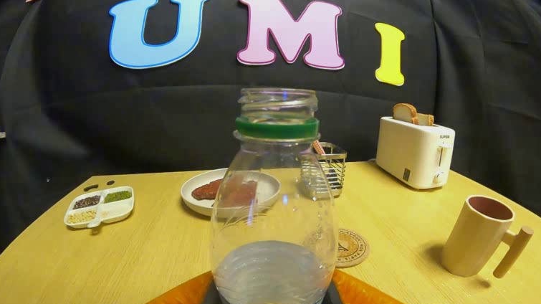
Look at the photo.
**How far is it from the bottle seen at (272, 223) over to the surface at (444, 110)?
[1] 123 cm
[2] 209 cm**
1

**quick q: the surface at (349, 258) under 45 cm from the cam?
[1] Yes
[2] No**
1

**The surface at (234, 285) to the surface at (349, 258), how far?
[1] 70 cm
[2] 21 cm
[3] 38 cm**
2

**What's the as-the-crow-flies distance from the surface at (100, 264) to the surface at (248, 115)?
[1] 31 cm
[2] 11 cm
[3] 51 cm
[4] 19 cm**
1

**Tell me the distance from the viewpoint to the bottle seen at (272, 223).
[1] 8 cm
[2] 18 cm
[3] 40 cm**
1

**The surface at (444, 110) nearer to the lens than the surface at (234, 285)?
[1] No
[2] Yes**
1

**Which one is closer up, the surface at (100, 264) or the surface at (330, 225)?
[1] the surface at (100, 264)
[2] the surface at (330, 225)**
2

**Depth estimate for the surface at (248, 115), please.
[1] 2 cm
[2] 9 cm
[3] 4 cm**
2

